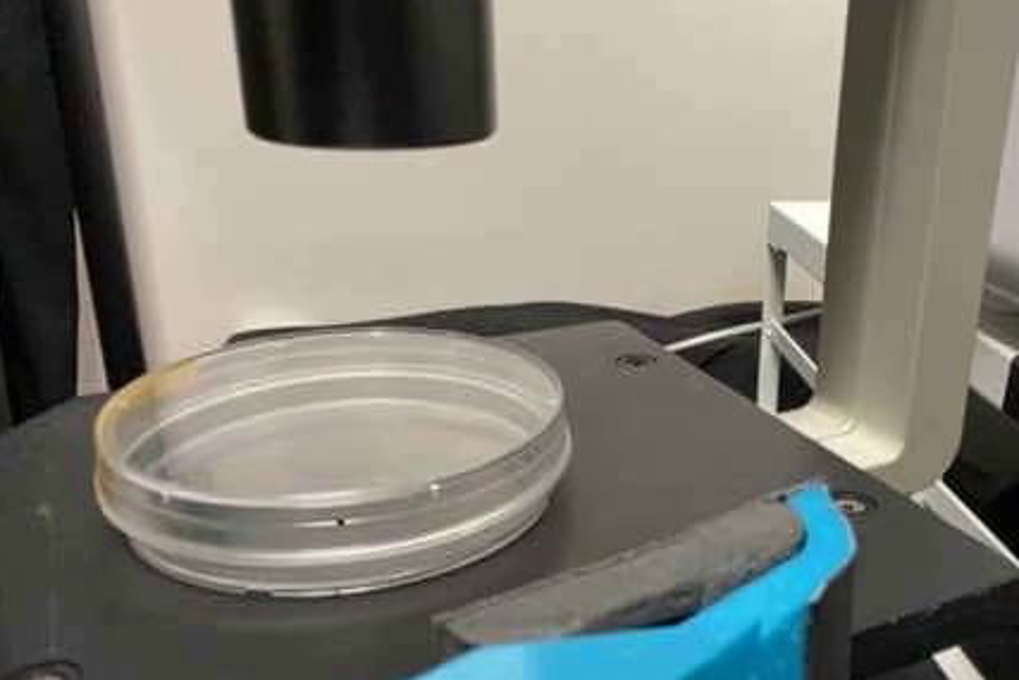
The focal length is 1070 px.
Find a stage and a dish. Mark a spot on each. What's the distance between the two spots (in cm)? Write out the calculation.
Stage: at (700, 423), depth ≈ 28.4 cm
Dish: at (337, 456), depth ≈ 24.6 cm
Difference across the image ≈ 8.4 cm
Depth difference = 28.4 − 24.6 = 3.8 cm
Distance = √(difference across the image² + depth difference²) = √(8.4² + 3.8²) = 9.2 cm
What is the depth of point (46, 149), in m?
0.939
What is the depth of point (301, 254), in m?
1.024
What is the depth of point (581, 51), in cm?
100.5
